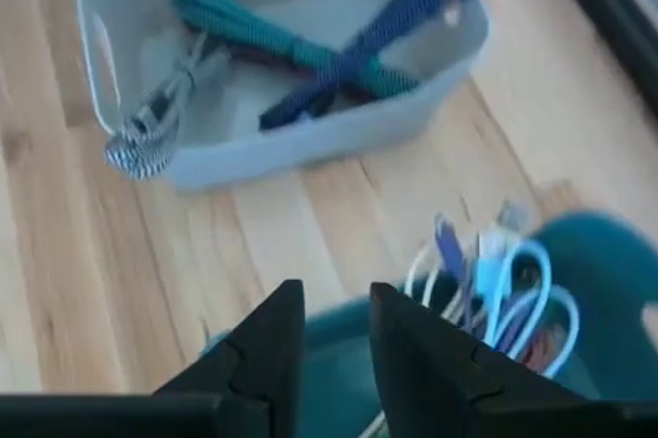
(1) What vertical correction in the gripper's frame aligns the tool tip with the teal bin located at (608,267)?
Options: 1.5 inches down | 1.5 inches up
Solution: 1.5 inches down
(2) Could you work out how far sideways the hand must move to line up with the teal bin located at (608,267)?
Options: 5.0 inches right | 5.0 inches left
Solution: 5.0 inches right
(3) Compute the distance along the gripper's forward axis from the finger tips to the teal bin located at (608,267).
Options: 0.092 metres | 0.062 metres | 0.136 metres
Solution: 0.092 metres
